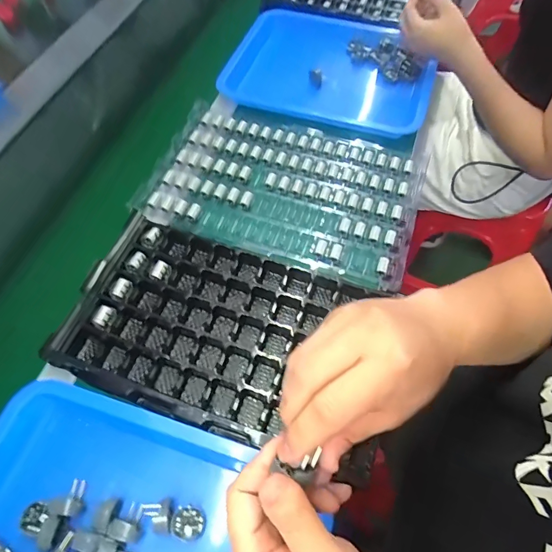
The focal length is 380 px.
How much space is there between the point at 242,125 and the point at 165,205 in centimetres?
18.6

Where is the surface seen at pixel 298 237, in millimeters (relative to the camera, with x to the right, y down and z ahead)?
(30, -50, 492)

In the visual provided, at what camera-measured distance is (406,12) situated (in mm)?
595

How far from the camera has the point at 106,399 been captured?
37.8 centimetres

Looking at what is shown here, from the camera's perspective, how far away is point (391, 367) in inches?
7.98

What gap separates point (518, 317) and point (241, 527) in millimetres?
273

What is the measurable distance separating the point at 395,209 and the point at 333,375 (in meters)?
0.356

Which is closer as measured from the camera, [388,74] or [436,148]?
[388,74]

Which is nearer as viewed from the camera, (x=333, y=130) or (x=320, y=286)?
(x=320, y=286)

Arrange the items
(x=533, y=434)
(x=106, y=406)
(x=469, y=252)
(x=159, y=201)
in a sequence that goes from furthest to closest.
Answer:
(x=469, y=252) → (x=159, y=201) → (x=106, y=406) → (x=533, y=434)

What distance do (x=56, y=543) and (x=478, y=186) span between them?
2.829ft

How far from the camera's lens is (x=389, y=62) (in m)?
0.672

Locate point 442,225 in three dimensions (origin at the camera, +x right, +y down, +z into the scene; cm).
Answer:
(41.1, -12.5, 93.6)

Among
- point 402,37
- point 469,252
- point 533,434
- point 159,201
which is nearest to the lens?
point 533,434

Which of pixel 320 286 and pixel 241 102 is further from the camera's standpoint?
pixel 241 102

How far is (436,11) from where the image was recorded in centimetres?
55.8

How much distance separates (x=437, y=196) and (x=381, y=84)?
0.911 feet

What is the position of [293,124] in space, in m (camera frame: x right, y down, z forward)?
(0.029, -0.246, 0.616)

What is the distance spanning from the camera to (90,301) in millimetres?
438

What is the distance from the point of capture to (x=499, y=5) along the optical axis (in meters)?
1.358

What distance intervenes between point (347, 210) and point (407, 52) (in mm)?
358

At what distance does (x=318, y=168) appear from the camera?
54.8 cm

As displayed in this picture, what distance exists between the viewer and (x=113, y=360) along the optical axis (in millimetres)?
438
